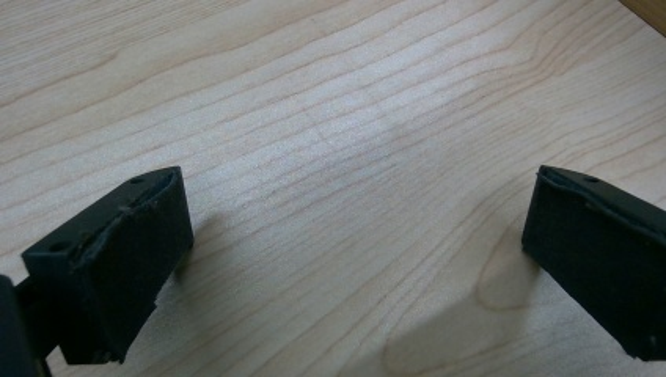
Pixel <140, 318> appears at a camera distance of 64 millimeters.
In camera coordinates, pixel <126, 170> has a depth of 102 millimeters.
The estimated depth of pixel <434, 46> from the camera is 122 millimeters.
From the lens, pixel <424, 178> is about 103 millimeters away.
